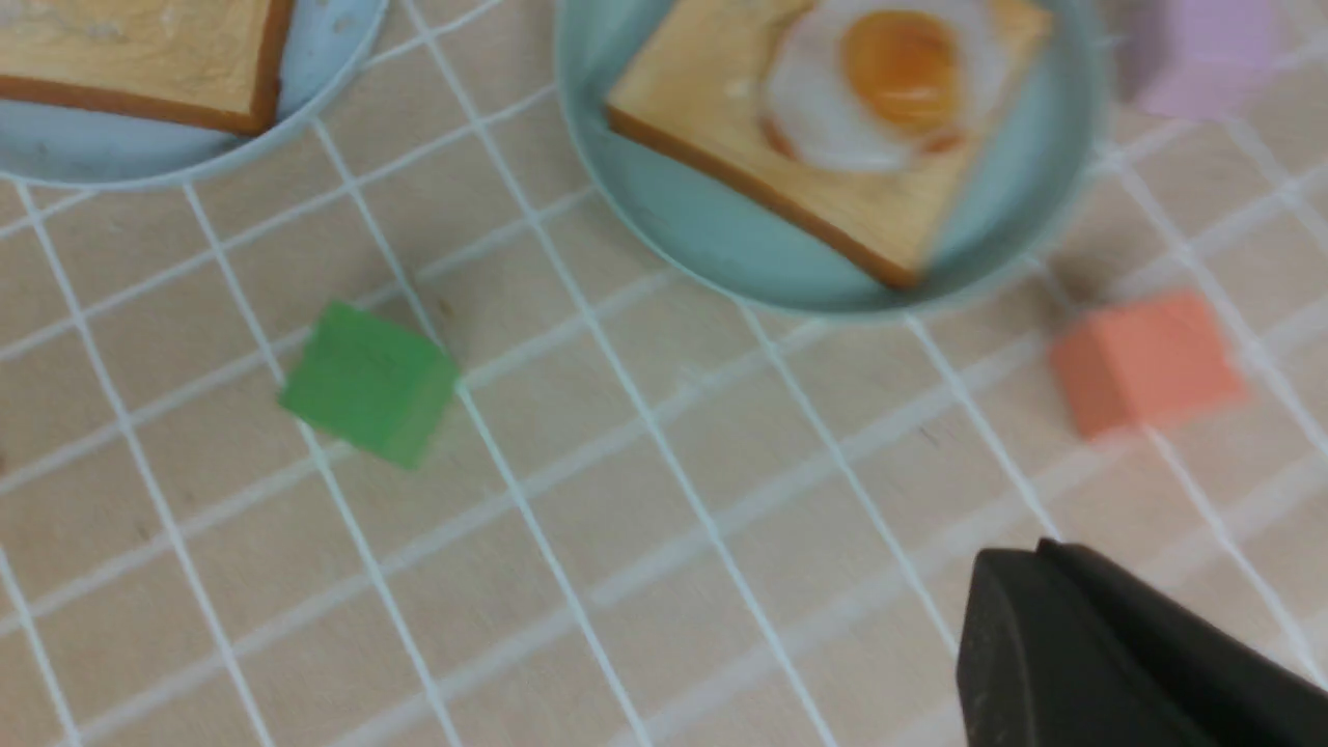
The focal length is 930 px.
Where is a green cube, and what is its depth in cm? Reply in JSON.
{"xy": [369, 385], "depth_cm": 27.7}
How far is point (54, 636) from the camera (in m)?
0.288
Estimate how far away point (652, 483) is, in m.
0.306
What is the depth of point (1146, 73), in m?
0.332
